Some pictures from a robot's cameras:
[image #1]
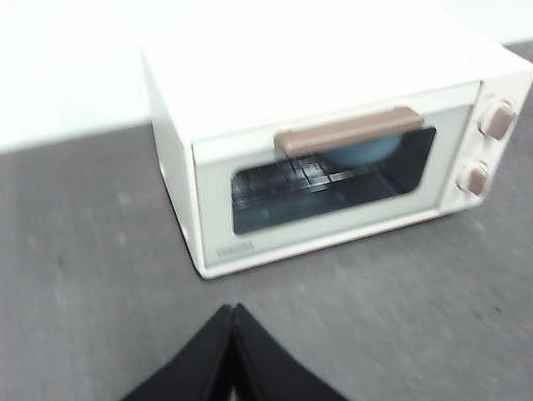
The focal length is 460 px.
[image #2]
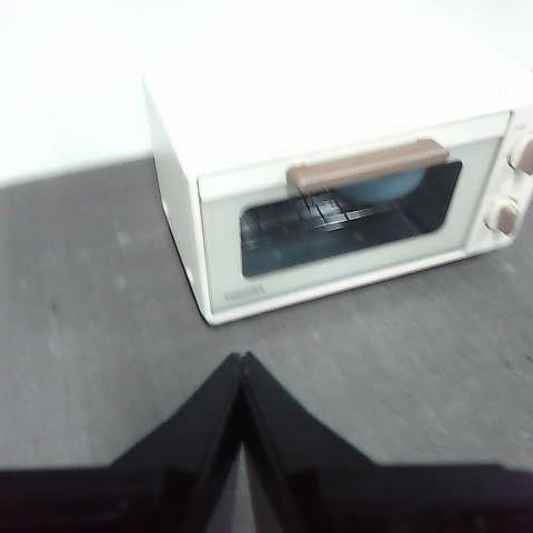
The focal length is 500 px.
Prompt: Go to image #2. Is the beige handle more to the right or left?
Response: Right

